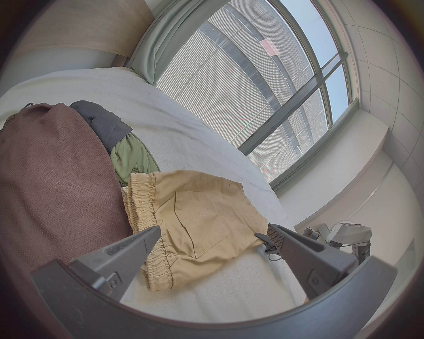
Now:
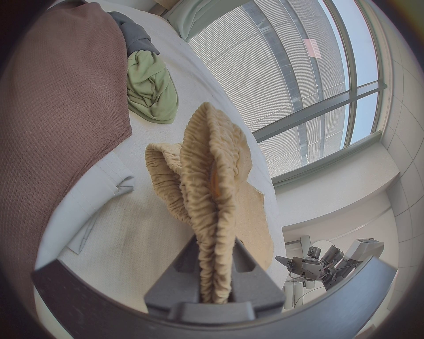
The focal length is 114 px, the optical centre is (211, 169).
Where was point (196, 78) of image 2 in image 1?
[172, 125]
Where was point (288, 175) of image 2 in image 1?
[288, 172]
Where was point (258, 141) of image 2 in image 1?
[248, 152]
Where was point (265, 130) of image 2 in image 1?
[253, 138]
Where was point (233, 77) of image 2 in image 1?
[207, 101]
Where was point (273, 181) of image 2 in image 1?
[274, 184]
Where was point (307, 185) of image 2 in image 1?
[308, 175]
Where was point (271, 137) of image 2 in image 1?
[259, 143]
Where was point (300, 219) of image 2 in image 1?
[313, 210]
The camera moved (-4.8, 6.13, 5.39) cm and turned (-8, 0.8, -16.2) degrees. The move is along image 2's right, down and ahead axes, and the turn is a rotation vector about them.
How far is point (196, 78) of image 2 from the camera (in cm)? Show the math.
Match in image 1: (172, 125)
Lens distortion: too large to triangulate
Depth by eye ≈ 36.4 cm
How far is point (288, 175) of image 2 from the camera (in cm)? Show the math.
Match in image 1: (288, 172)
Lens distortion: too large to triangulate
Depth by eye ≈ 172.1 cm
